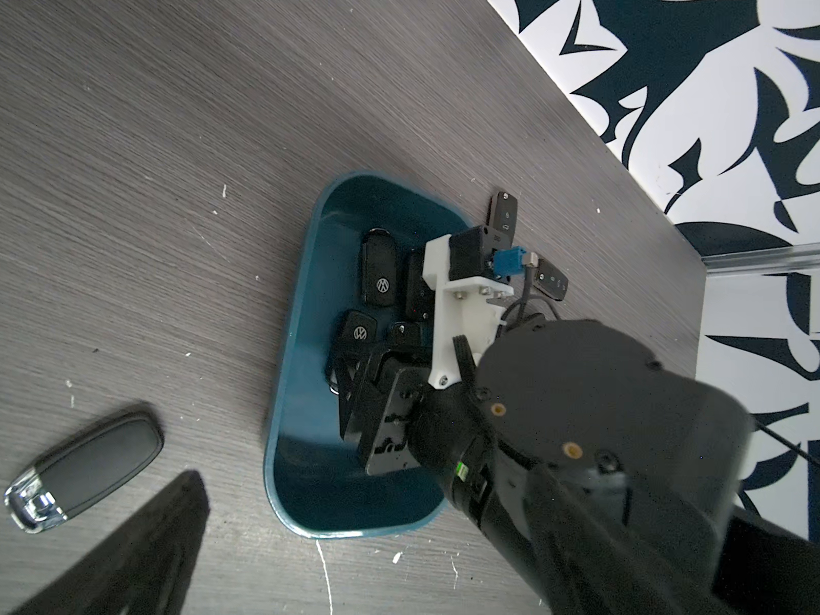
Input: What forward advance puts the fingertips level with the black car key at <88, 466>?
Output: 0.082 m.
Input: My fingers vs the black car key at <88, 466>: how far apart, left to right?
Output: 0.167 m to the left.
